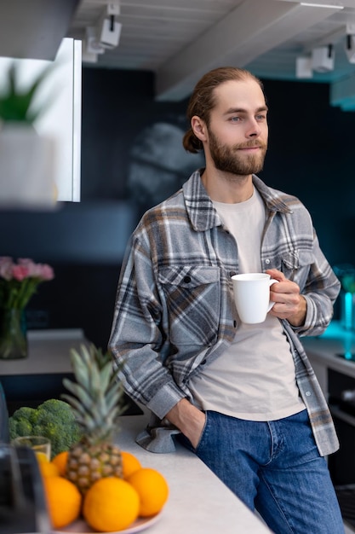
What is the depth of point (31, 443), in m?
1.973
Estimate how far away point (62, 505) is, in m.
1.781
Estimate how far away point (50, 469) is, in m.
1.834
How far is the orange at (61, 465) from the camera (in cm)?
188.1
